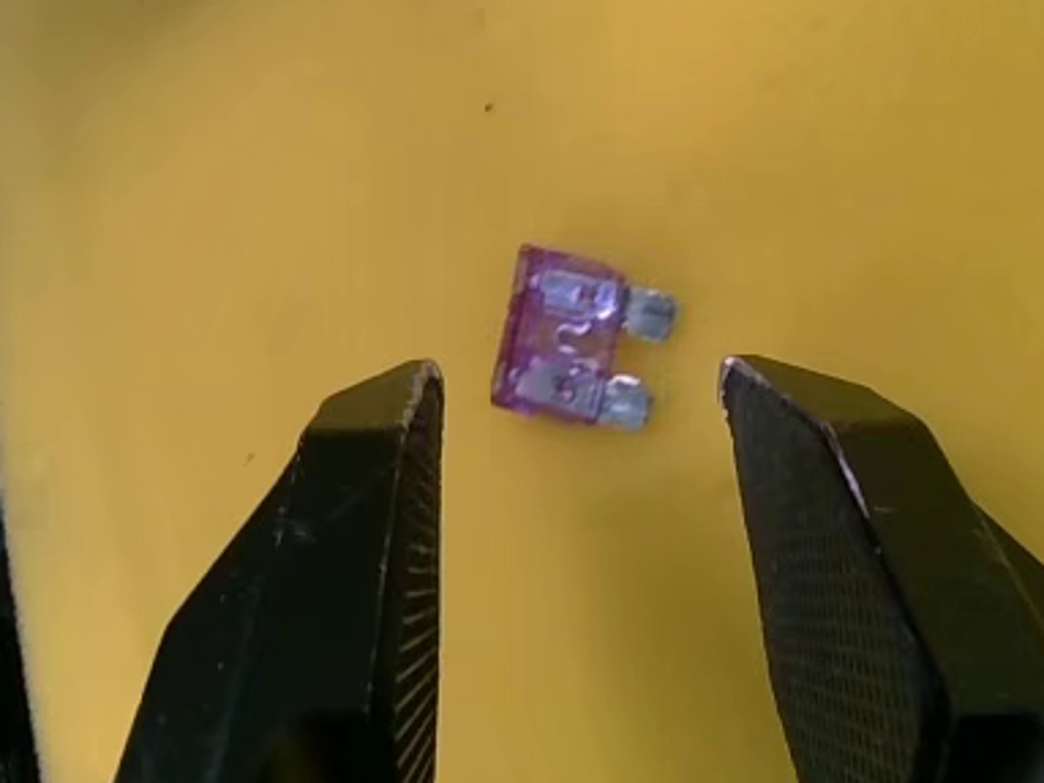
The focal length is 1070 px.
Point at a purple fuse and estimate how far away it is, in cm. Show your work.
Pixel: (565, 342)
Endpoints: (570, 420), (601, 265)
Span in the image = √((601 − 570)² + (420 − 265)²) = 158 px
Physical span ≈ 1.7 cm
Distance = focal length × physical span ÷ span in the image = 1070 × 1.7 ÷ 158 = 11.5 cm
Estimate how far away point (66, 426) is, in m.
0.190
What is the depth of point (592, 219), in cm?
12.3
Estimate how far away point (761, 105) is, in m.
0.112
